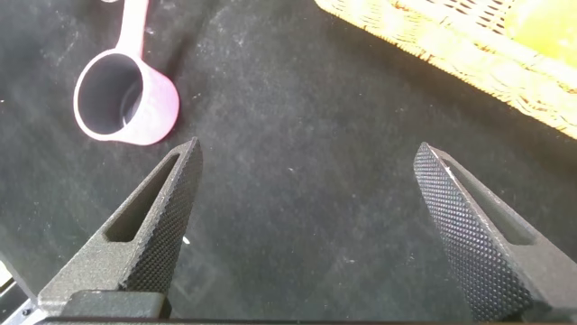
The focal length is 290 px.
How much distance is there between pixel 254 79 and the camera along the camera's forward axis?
0.955 feet

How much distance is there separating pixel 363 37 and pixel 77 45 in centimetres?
35.6

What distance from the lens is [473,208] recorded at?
88mm

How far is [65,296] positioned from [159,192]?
40mm

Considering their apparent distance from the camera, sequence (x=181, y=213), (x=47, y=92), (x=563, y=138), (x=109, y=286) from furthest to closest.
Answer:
(x=47, y=92), (x=563, y=138), (x=181, y=213), (x=109, y=286)

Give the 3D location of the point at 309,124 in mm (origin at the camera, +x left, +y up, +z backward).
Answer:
(-21, 38, -271)

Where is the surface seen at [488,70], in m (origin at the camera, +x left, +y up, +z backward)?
(-0.141, 0.066, -0.202)

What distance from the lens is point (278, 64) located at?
28.5 cm

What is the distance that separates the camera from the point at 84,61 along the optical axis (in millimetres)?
364

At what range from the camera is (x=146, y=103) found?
0.867 ft

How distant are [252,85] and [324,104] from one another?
0.248 ft

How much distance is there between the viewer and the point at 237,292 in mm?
279

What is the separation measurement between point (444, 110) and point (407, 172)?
0.192ft

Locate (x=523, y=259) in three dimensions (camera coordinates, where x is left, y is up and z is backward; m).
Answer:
(-0.061, -0.024, -0.074)

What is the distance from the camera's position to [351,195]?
0.836 feet

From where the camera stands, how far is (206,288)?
290 millimetres

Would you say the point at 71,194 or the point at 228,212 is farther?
the point at 71,194

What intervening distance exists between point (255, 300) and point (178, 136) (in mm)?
183

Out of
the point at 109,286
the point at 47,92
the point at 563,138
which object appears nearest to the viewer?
the point at 109,286

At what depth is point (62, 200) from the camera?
353 mm

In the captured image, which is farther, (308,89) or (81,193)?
(81,193)

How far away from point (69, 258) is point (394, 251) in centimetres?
36.2

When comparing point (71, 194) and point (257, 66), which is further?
point (71, 194)
